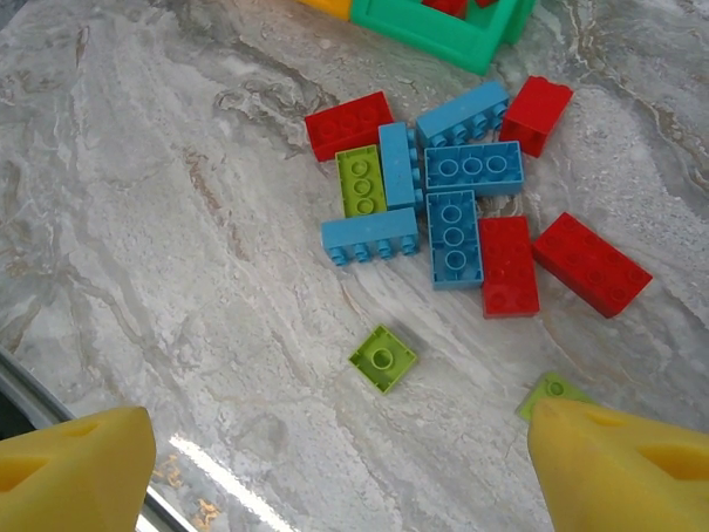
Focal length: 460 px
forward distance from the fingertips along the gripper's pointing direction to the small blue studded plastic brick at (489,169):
9.2 in
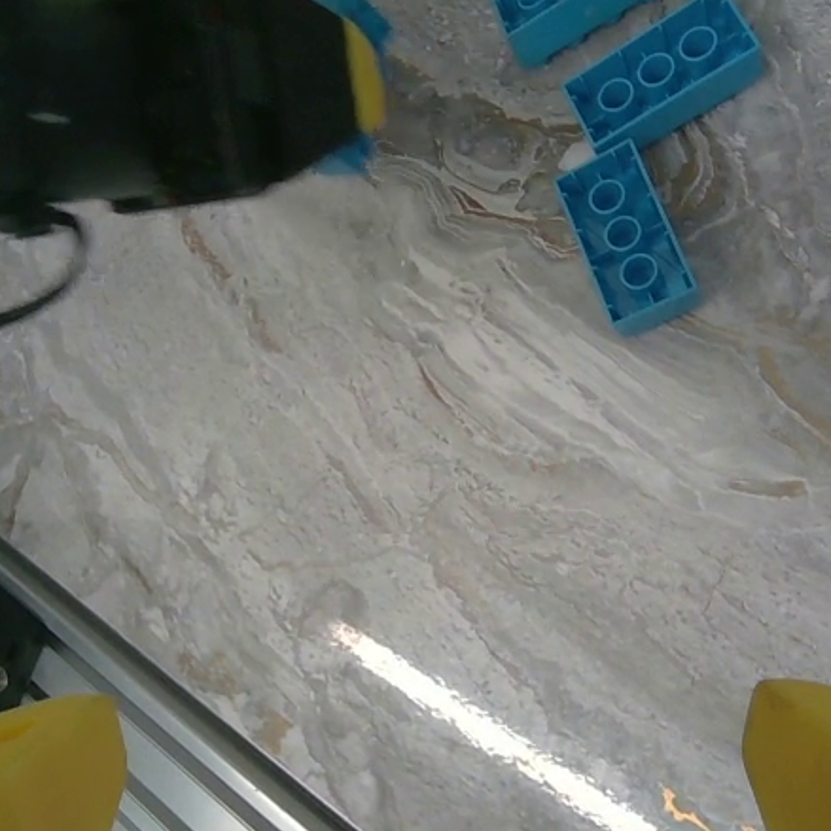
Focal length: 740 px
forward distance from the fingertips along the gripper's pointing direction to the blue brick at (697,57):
8.9 in
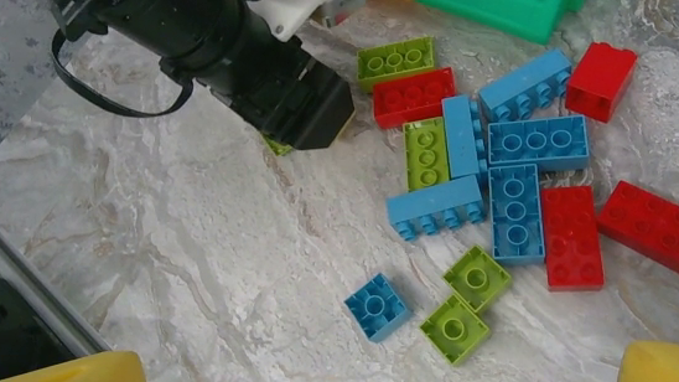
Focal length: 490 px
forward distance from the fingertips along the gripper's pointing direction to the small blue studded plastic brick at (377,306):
7.5 in
